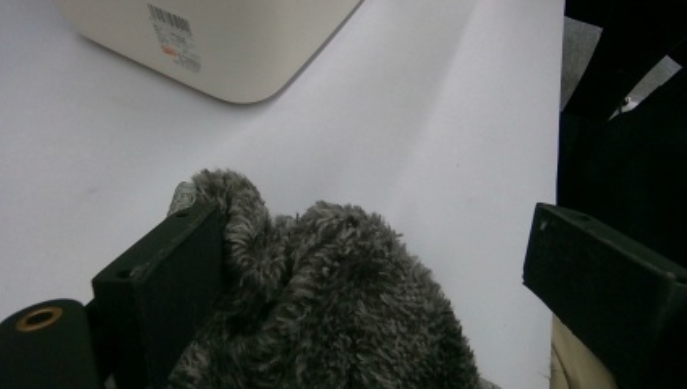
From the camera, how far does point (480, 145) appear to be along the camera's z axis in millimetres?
244

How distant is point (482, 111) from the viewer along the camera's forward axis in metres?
0.261

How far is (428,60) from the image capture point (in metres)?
0.284

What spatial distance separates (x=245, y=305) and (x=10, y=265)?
0.158m

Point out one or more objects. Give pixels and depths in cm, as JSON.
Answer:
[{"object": "cloth", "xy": [324, 310], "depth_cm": 10.6}]

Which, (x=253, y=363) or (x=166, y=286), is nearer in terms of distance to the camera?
(x=166, y=286)

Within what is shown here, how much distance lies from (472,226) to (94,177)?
0.219 m

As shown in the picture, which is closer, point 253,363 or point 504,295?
point 253,363

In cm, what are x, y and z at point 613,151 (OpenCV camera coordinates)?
(26.2, -4.2, 33.9)

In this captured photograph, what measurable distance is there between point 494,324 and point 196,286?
0.518ft

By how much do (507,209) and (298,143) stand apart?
0.452 feet

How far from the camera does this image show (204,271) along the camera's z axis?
0.267ft

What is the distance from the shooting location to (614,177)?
314mm

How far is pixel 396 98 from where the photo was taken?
10.13 inches

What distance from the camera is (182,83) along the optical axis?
9.43 inches

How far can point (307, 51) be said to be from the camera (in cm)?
25.0

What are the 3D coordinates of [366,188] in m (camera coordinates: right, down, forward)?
(0.014, -0.004, 0.214)

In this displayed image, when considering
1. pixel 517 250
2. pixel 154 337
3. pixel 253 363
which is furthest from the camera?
pixel 517 250
